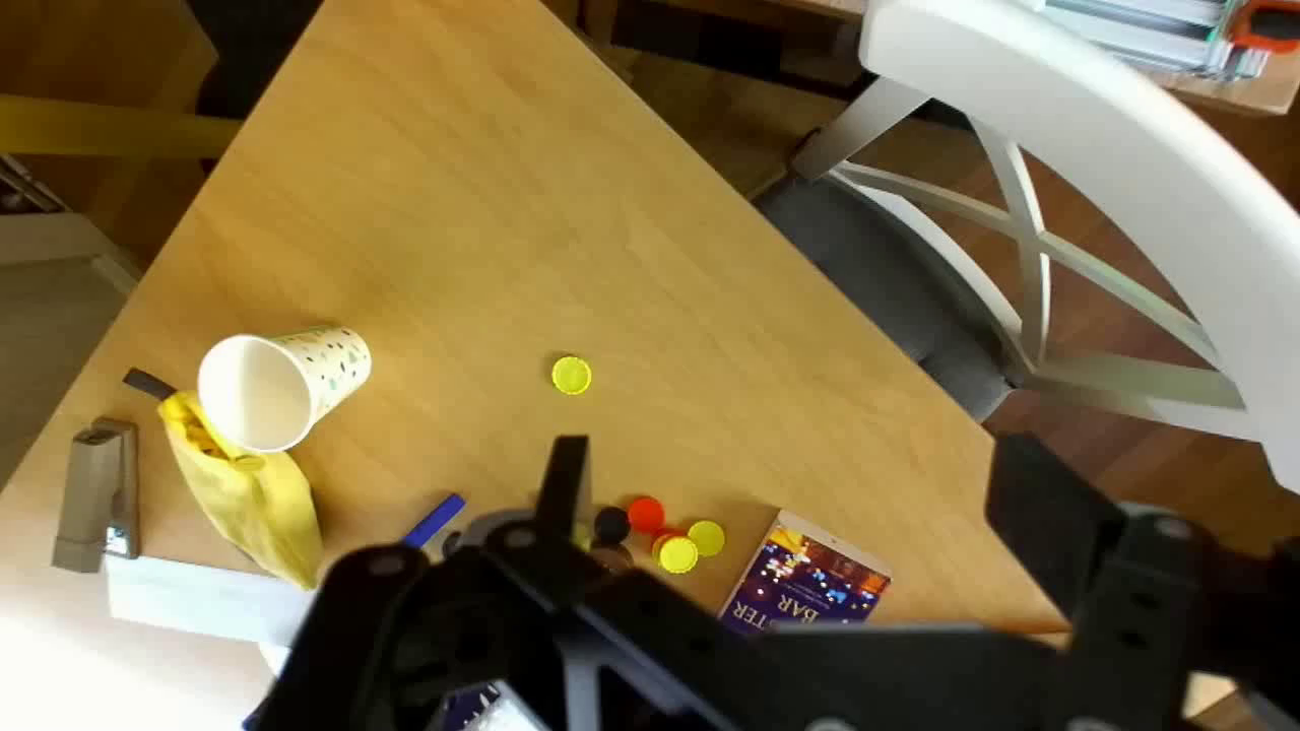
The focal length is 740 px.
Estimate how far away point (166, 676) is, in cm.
76.4
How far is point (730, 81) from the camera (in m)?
1.219
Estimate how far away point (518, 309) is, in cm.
61.1
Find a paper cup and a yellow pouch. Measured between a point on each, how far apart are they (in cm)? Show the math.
Paper cup: pixel (277, 382), depth: about 61.2 cm
Yellow pouch: pixel (250, 488), depth: about 64.3 cm
Difference across the image: about 10.0 cm
Depth difference = 64.3 - 61.2 = 3.1 cm
Total distance = sqrt(difference across the image^2 + depth difference^2) = sqrt(10.0^2 + 3.1^2) = 10.5 cm
